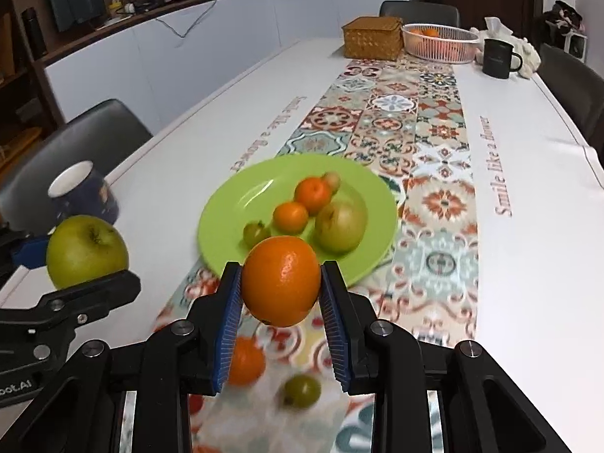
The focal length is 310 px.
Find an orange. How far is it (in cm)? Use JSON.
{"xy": [280, 277], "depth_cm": 9.8}
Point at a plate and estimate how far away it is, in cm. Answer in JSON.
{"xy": [250, 197], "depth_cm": 37.9}
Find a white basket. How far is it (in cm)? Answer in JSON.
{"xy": [456, 44], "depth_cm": 68.0}
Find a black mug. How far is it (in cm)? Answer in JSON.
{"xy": [498, 53], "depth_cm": 59.0}
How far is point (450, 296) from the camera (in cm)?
23.7
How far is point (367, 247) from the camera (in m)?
0.28
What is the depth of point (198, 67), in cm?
131.2
